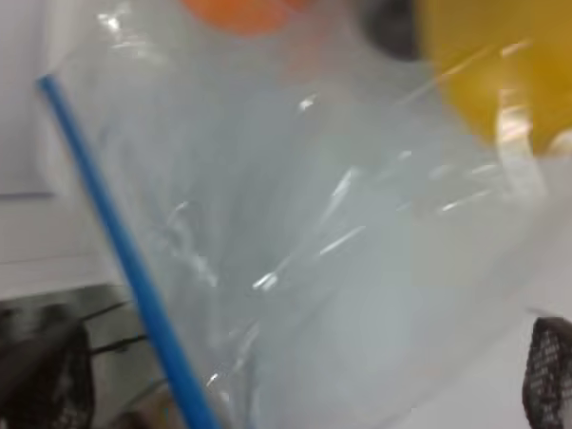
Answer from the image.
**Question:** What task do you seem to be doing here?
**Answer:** Possibly handling a clear zip bag

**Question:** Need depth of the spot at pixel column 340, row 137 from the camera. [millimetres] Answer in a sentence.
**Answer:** The spot at pixel column 340, row 137 has a depth from the camera of 325 millimetres.

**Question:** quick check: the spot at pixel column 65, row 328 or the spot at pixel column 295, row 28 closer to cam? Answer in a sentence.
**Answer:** When the spot at pixel column 65, row 328 and the spot at pixel column 295, row 28 are compared by distance to the camera, the closer is the spot at pixel column 65, row 328.

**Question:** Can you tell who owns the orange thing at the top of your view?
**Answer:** No, I can't tell who owns it from a photo.

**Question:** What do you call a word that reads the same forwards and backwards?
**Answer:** A word that reads the same in both directions is called a palindrome.

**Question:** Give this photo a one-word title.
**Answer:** Plastic

